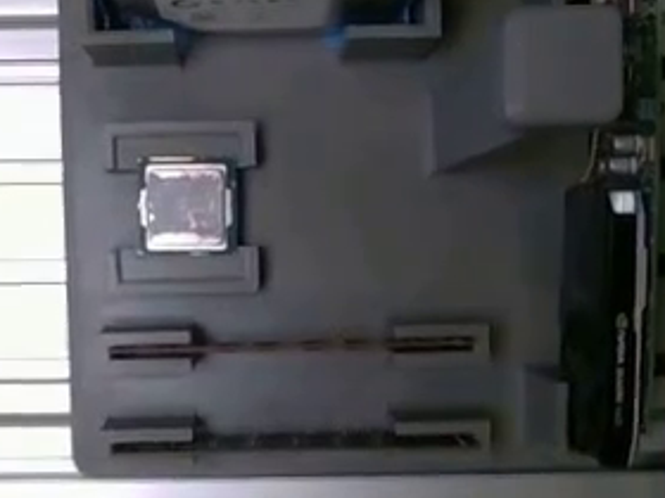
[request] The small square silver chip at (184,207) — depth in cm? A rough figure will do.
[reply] 35
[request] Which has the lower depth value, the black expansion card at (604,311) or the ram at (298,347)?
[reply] black expansion card
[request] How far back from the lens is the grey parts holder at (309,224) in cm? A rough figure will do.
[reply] 36
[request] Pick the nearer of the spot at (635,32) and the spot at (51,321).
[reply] spot at (635,32)
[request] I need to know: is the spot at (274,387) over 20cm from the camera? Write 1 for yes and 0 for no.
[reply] 1
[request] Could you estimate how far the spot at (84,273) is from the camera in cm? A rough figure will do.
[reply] 35
